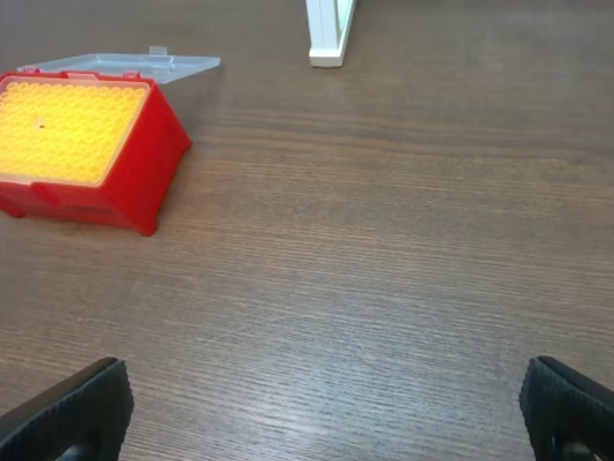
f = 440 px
Can you tell if the point at <248, 394> is closer to the camera than the point at <387, 189>?
Yes.
Compared with the point at <594, 101>, is the point at <282, 39> closer to the camera?
No.
Camera distance of the point at <498, 142>?
Approx. 11.3 inches.
Please report the distance between the lens and the point at <150, 144>.
Approx. 11.2 inches.
quick q: the point at <338, 247> under 7 inches from the cam?
No.
